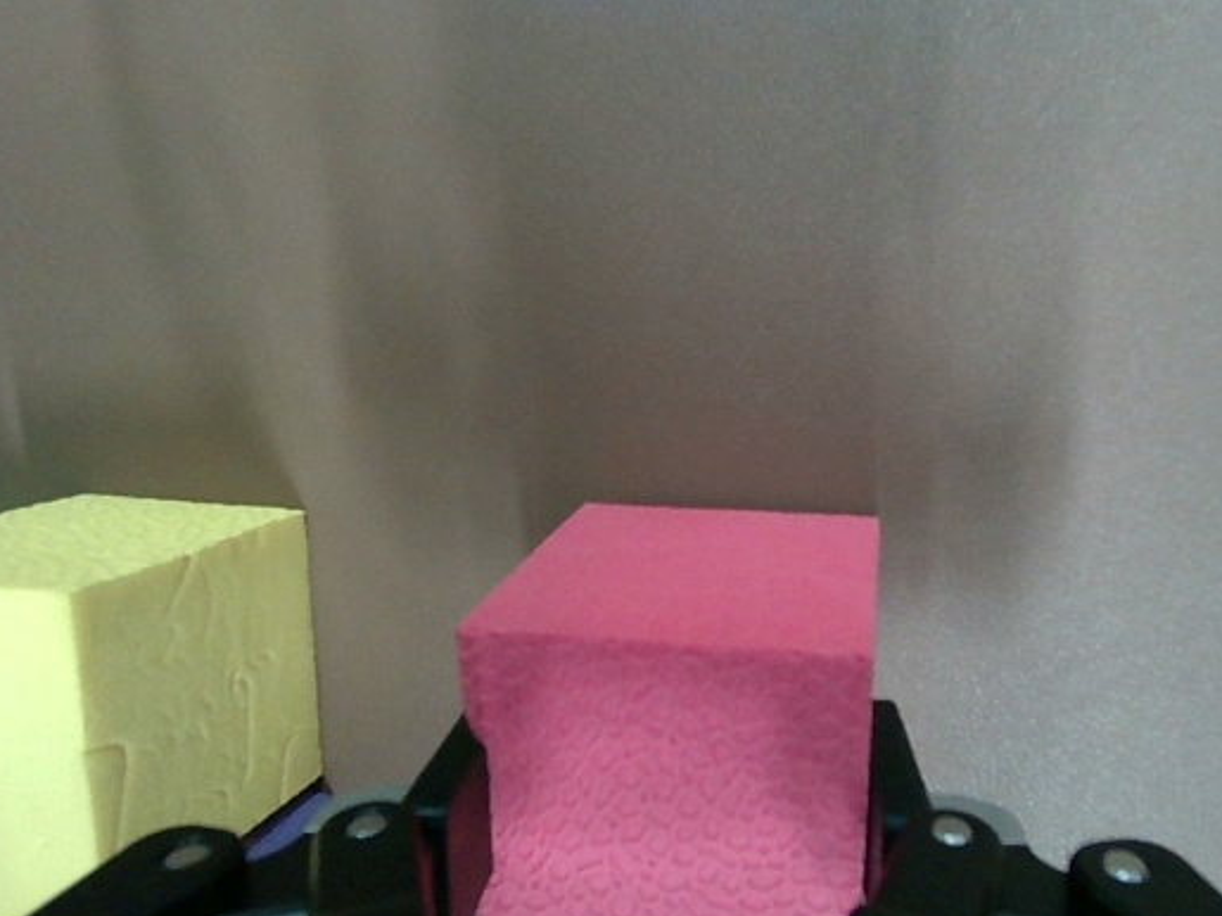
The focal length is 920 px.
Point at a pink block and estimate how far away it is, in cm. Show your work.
Pixel: (670, 665)
Endpoints: (487, 745), (867, 745)
Size in the image = 867 − 487 = 380 px
Physical size ≈ 5.5 cm
Depth = focal length × physical size ÷ size in the image = 920 × 5.5 ÷ 380 = 13.3 cm
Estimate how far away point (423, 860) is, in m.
0.109
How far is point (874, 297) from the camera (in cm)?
17.4
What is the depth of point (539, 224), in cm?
18.3
